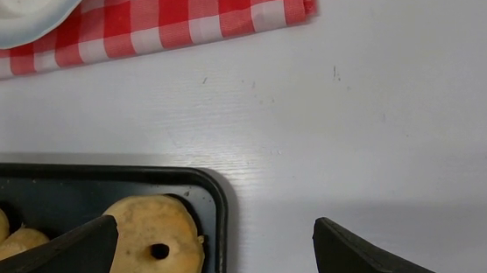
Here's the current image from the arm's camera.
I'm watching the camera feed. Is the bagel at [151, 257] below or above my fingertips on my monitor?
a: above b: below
b

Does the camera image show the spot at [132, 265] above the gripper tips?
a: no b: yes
a

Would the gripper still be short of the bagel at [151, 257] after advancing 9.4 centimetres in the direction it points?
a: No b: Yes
a

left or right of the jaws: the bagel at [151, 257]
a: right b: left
b

